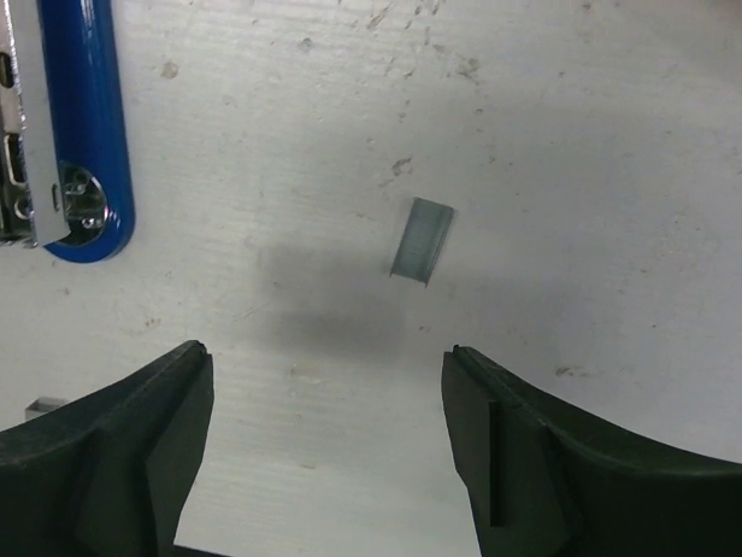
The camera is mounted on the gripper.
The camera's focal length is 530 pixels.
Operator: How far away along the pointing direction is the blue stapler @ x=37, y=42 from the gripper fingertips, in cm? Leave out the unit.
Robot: 6.0
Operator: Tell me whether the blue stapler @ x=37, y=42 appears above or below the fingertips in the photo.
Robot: above
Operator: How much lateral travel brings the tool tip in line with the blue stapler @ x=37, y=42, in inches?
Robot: left: 3.1
